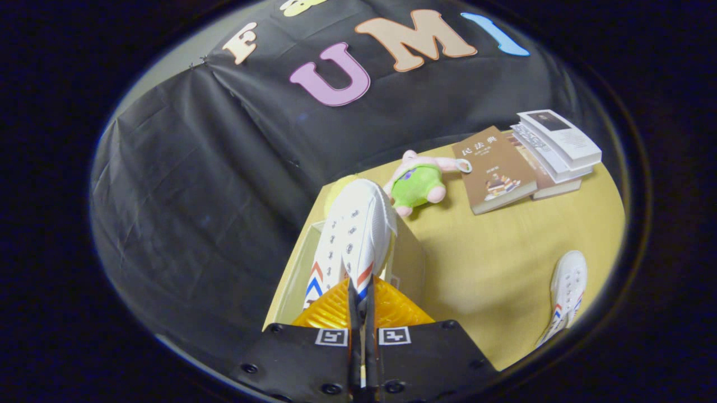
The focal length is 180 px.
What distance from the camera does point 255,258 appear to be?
0.712m

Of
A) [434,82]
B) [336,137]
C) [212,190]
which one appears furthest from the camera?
[336,137]

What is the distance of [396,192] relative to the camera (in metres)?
0.442

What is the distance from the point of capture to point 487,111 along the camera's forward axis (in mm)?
498

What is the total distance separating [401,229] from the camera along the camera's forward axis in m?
0.285

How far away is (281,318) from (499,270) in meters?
0.414

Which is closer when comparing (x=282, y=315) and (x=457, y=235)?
(x=282, y=315)

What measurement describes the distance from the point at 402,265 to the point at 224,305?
2.570 feet

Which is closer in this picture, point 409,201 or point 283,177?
point 409,201

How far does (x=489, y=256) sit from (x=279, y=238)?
87.4 centimetres

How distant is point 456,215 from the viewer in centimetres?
39.6

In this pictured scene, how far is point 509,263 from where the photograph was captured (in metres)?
0.258

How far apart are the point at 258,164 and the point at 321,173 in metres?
0.353

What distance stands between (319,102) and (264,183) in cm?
52.6

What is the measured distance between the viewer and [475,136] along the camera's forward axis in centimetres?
45.2

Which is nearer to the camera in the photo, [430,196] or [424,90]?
[430,196]

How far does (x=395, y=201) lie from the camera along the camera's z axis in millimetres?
461

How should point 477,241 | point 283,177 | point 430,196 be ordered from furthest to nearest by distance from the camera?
1. point 283,177
2. point 430,196
3. point 477,241

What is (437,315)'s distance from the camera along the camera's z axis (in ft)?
0.912

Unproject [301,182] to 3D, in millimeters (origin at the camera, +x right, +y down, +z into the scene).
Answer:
(-350, -168, 990)

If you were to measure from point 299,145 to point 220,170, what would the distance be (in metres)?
0.431

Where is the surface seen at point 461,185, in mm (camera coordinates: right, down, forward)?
(260, -70, 435)

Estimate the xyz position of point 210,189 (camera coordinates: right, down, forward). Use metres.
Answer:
(-0.663, -0.096, 0.591)
